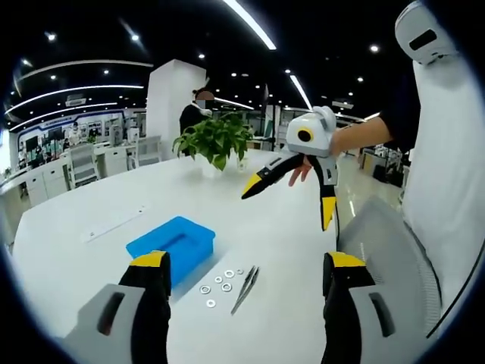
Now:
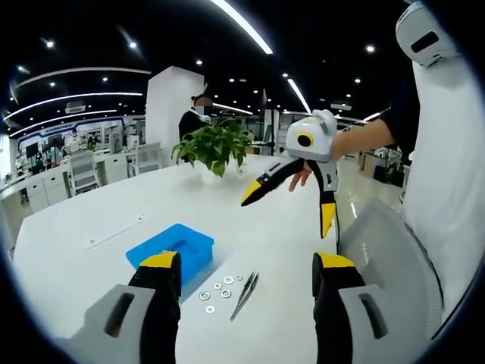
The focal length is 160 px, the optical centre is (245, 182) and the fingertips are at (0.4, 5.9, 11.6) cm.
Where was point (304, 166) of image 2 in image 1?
[304, 161]
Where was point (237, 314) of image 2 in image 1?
[238, 307]
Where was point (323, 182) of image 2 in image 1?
[323, 176]
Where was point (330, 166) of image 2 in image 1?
[329, 161]
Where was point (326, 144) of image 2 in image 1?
[325, 140]
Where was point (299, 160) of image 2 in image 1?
[299, 155]
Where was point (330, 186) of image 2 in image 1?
[330, 181]
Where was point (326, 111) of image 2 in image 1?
[326, 107]
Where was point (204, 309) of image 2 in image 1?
[205, 302]
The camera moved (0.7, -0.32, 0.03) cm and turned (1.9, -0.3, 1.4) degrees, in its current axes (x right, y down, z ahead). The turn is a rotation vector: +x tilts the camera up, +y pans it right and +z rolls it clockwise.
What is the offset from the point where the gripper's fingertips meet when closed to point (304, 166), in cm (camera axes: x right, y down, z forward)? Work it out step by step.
Match in image 1: (304, 161)
Lens distortion: small
Without the rotation = (304, 161) rotated by (-1.9, 0.3, -1.4) degrees = (304, 165)
Disparity in y = 165 - 166 = -1 px, too small to triangulate
Estimated depth ≈ 28.0 cm
Right of the camera ≈ 10.7 cm
Down from the camera ≈ -3.0 cm
Offset = (right, down, depth) - fingertips = (10.7, -3.0, 28.0) - (0.4, 5.9, 11.6) = (10.3, -8.9, 16.4) cm
Between the fingers? no
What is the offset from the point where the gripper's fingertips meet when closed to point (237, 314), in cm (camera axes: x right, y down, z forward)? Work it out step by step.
Match in image 1: (238, 307)
Lens distortion: too large to triangulate
Estimated depth ≈ 19.7 cm
Right of the camera ≈ -1.3 cm
Down from the camera ≈ 21.6 cm
Offset = (right, down, depth) - fingertips = (-1.3, 21.6, 19.7) - (0.4, 5.9, 11.6) = (-1.7, 15.7, 8.1) cm
Between the fingers? no
